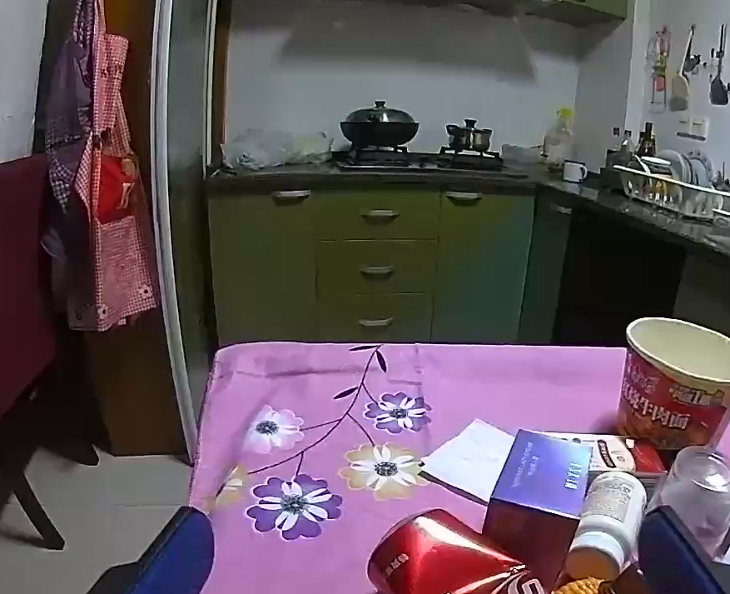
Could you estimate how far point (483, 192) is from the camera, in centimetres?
It's 192.0 centimetres away.
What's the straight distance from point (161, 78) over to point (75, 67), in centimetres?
approx 23.3 centimetres
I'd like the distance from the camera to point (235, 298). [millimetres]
Close to 1940 millimetres.
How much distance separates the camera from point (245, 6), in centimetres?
It's about 201.8 centimetres away.
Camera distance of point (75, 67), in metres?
About 1.027 metres.
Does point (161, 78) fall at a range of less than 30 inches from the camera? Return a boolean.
false
